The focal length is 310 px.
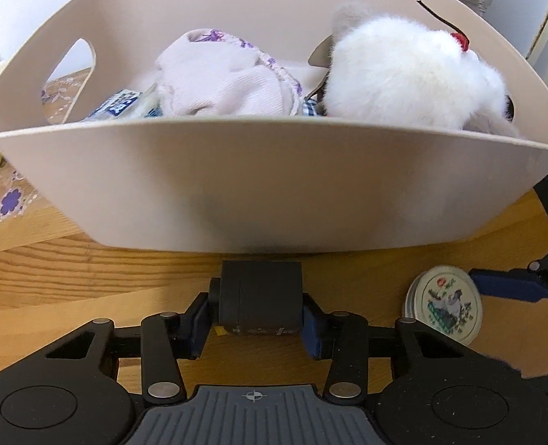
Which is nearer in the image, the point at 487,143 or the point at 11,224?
the point at 487,143

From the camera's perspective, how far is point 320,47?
0.619ft

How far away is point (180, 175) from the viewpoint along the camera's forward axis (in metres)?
0.092

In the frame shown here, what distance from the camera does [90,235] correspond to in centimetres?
15.0

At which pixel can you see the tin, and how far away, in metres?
[444, 304], 0.150 metres

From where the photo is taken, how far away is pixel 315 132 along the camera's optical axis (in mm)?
76

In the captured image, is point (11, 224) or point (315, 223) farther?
point (11, 224)

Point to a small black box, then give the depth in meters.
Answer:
[261,301], 0.133 meters

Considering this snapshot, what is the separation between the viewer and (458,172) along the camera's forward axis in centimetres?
9.5

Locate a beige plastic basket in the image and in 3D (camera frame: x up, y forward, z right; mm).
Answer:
(276, 188), at (11, 102, 1)

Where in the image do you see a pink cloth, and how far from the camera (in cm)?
[223,81], 11.8 cm

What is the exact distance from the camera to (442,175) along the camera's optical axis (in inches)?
3.79

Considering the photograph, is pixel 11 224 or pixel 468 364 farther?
pixel 11 224

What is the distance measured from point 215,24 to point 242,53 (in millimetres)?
130

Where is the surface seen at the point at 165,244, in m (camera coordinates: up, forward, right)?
(-0.011, 0.153, -0.056)

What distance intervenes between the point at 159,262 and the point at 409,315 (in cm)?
15.0

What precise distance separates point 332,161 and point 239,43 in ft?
0.307

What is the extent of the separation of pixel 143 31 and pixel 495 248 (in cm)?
33.9

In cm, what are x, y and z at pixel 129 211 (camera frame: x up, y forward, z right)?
(0.5, 11.7, -5.9)

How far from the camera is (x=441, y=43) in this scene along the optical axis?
9.3 cm

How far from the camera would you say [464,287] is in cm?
15.5
